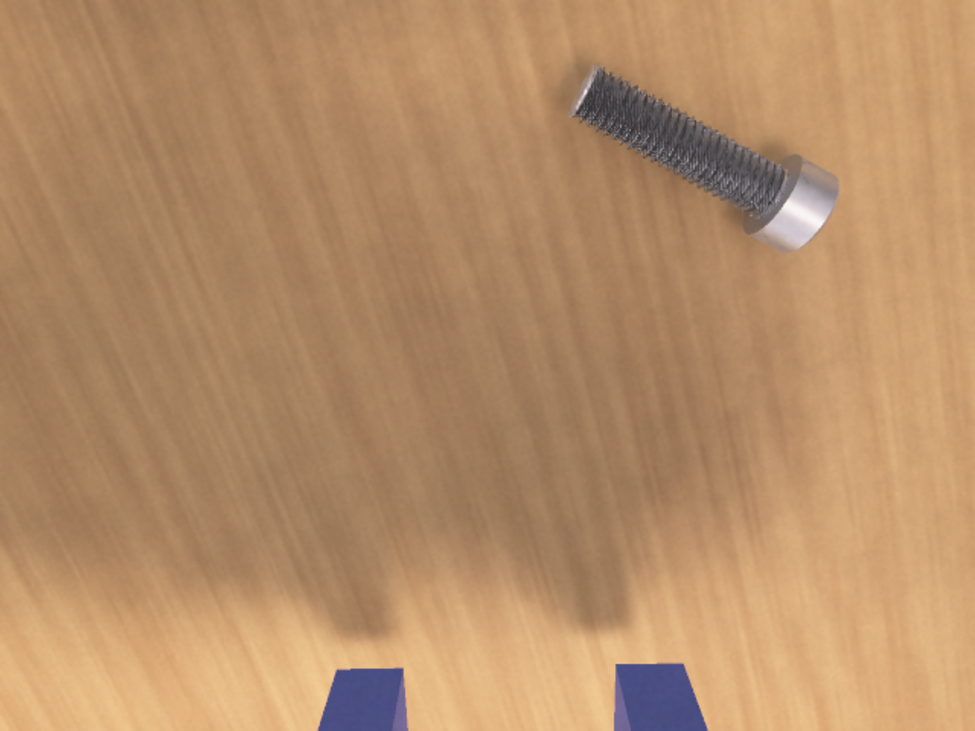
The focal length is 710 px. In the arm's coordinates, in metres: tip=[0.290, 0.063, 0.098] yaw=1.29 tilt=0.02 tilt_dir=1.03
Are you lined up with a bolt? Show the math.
Bolt: pixel (713, 162)
Going straight down, the gripper lands at: (505, 622)
Error right in the image ≈ 0.030 m
Error up in the image ≈ 0.079 m
Image right, in the arm's axes = (cos(yaw), sin(yaw)) = (cos(1.29), sin(1.29)) = (0.277, 0.961)
Image up, in the arm's axes = (-sin(yaw), cos(yaw)) = (-0.961, 0.277)
Move = error right * image right + error up * image up = 0.030 * (0.277, 0.961) + 0.079 * (-0.961, 0.277) = (-0.068, 0.051) m
Target = tip + move = (0.290, 0.063) + (-0.068, 0.051) = (0.222, 0.114) m
Length of the move = sqrt((-0.068)^2 + 0.051^2) = 0.085 m
Lined up (within 0.02 m)? 0.085 >= 0.02, so no
